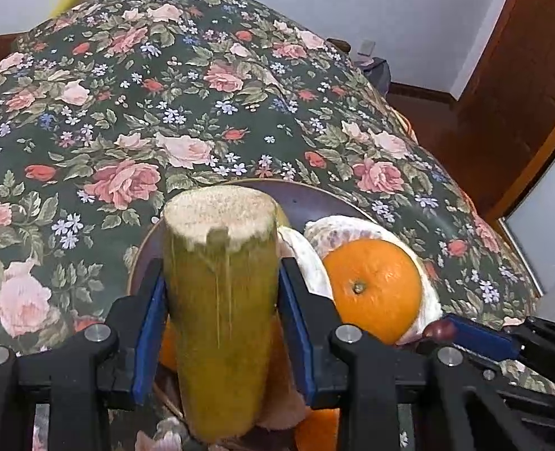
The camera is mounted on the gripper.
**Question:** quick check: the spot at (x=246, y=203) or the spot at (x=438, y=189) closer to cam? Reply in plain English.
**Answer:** The spot at (x=246, y=203) is closer to the camera.

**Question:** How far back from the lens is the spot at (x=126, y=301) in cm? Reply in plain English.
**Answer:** The spot at (x=126, y=301) sits about 9.1 cm away.

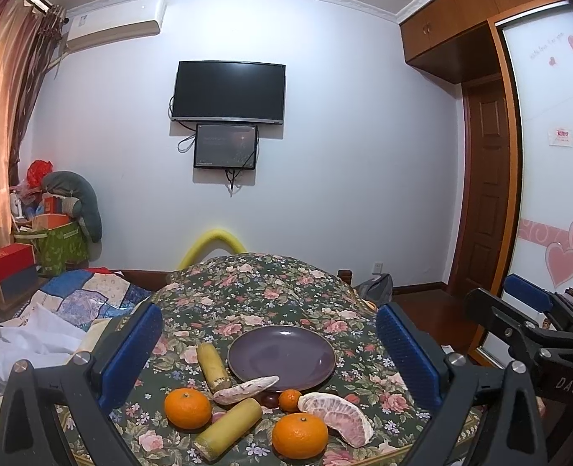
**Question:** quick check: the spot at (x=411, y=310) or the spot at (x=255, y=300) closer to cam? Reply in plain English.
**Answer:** The spot at (x=255, y=300) is closer to the camera.

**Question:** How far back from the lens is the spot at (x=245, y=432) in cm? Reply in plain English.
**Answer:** The spot at (x=245, y=432) sits about 25.5 cm away.

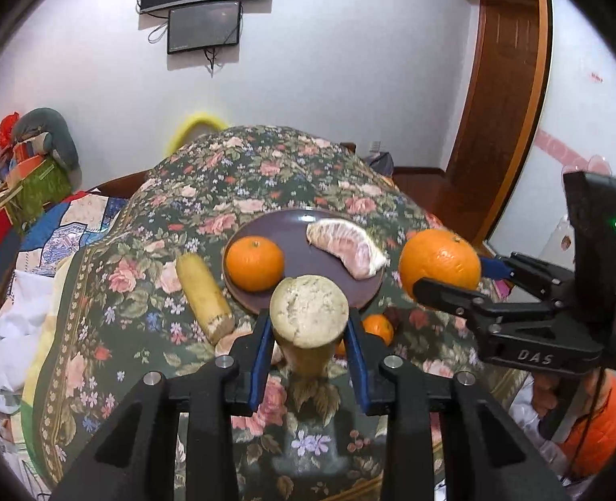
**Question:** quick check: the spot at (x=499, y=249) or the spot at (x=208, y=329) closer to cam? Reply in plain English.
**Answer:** The spot at (x=208, y=329) is closer to the camera.

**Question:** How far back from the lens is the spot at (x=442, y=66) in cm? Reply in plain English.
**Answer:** The spot at (x=442, y=66) sits about 136.9 cm away.

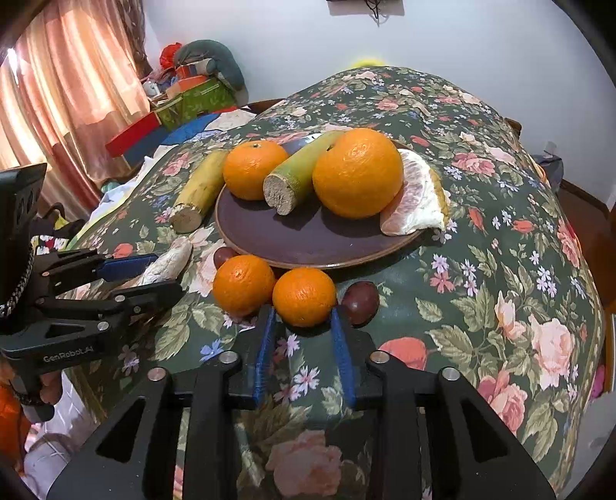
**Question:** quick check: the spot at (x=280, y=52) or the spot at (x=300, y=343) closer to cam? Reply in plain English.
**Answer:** The spot at (x=300, y=343) is closer to the camera.

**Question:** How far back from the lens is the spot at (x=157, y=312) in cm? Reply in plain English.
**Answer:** The spot at (x=157, y=312) sits about 14.7 cm away.

